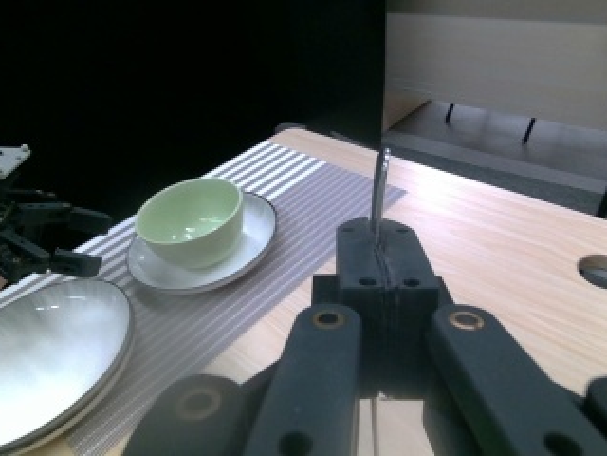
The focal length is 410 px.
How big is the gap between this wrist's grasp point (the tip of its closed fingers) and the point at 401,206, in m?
0.434

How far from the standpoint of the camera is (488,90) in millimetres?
1558

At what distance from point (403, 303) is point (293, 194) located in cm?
51.6

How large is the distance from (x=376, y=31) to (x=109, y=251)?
1.159 m

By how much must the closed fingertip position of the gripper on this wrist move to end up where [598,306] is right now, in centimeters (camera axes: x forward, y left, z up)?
(24.8, -25.5, -6.7)

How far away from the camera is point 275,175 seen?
643 millimetres

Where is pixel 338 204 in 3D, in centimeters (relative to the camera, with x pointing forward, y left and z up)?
(55.6, -4.8, 3.2)

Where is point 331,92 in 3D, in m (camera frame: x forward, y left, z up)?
(1.677, -0.115, 0.554)

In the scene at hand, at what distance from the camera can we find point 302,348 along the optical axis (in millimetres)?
62

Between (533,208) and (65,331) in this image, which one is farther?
(533,208)

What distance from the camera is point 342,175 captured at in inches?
24.05

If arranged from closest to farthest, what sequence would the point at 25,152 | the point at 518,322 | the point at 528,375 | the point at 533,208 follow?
the point at 528,375, the point at 518,322, the point at 25,152, the point at 533,208

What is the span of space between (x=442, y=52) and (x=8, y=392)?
1704mm

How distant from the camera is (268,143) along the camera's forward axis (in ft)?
2.404

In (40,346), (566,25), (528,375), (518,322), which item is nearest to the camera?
(528,375)

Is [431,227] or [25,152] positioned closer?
[25,152]

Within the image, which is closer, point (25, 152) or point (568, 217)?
point (25, 152)

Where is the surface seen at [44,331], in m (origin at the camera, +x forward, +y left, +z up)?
(0.442, 0.265, -0.106)

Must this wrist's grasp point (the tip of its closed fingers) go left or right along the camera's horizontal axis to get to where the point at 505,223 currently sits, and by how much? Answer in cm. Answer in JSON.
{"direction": "right", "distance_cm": 22.2}

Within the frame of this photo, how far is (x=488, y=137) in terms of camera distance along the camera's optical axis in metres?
1.882

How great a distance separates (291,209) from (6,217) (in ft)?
1.003

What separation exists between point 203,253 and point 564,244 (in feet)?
1.284

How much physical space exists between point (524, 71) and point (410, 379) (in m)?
1.645

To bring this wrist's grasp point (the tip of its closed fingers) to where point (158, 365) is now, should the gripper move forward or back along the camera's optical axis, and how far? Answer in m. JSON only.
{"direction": "forward", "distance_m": 0.291}

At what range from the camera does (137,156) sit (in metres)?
1.468

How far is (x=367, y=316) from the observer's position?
0.265ft

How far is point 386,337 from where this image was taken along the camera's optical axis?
81 millimetres
